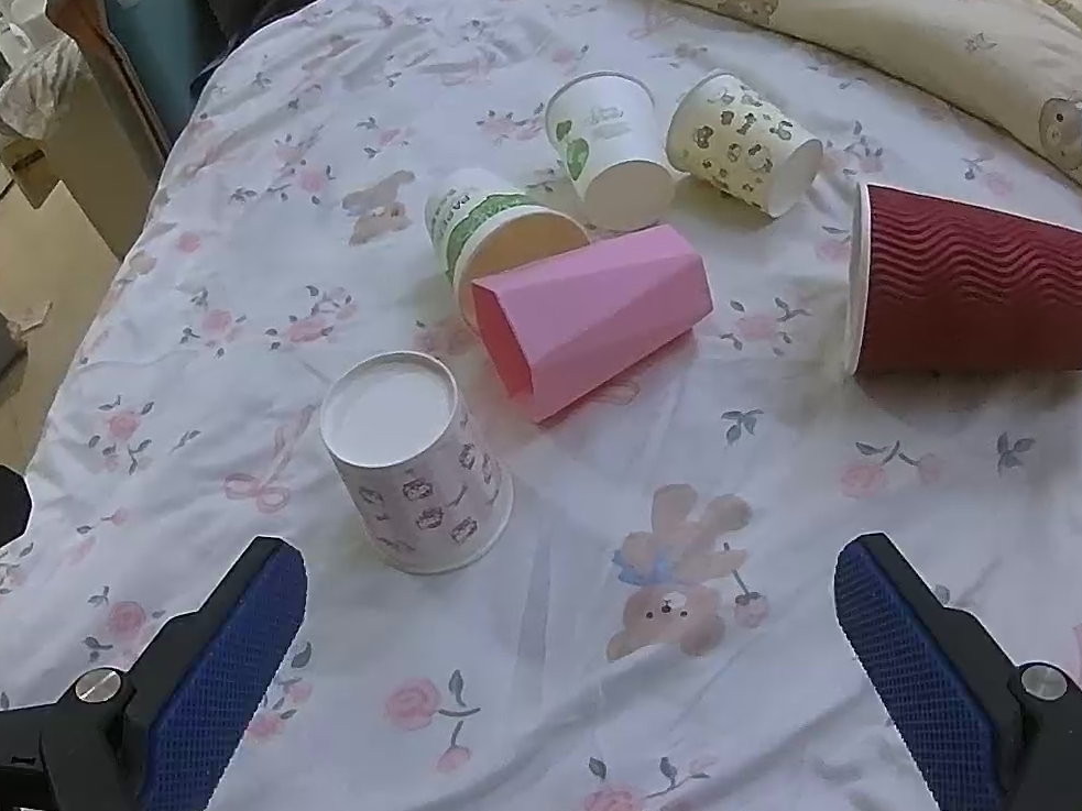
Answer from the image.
- Find the distance between the bed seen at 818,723 and the white cup seen at 418,475.
- ~16.5 centimeters
- In the real world, how long is the white cup seen at 418,475?
- ~9.3 centimeters
- In the actual world, the pink cup seen at 592,321 is how far from the red cup seen at 983,283?
- ~16.3 centimeters
- Which sits further from the lens, the bed or the red cup seen at 983,283?
- the red cup
